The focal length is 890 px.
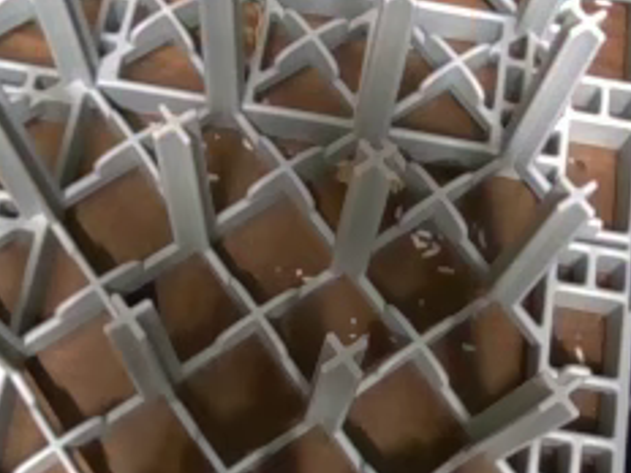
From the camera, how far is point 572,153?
332 millimetres

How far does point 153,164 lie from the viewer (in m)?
0.31

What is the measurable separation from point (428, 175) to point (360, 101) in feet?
0.12

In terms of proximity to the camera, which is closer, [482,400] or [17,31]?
[482,400]

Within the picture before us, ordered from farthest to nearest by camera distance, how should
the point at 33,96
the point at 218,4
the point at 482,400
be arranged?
the point at 33,96 > the point at 482,400 > the point at 218,4

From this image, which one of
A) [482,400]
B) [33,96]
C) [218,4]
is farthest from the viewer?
[33,96]

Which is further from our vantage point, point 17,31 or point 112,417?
point 17,31

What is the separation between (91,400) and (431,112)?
6.29 inches

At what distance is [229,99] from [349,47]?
0.05m

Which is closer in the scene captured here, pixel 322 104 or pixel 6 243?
pixel 6 243

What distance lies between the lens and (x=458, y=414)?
11.31 inches

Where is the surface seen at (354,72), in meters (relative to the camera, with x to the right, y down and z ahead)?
(0.014, -0.060, 0.333)

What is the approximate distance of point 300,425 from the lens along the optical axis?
0.934 ft

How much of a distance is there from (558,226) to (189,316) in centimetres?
12.8

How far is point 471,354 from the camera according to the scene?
0.30 metres

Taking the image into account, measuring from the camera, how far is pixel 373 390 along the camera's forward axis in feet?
0.97

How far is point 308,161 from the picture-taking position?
0.32m

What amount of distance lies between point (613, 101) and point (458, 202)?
71mm

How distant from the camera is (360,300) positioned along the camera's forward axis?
0.999 feet

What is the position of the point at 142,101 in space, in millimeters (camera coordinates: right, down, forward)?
(-62, -48, 324)

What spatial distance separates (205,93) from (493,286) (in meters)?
0.13

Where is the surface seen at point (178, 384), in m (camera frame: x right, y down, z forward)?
(-0.046, 0.049, 0.289)

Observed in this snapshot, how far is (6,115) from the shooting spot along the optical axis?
0.24m
